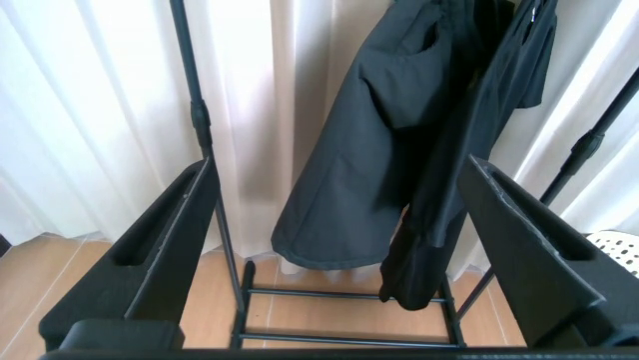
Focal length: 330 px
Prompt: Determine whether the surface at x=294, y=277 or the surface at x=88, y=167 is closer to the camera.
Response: the surface at x=88, y=167

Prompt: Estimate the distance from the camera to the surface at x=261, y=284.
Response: approx. 128.5 centimetres

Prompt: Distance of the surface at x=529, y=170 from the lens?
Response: approx. 85.9 centimetres

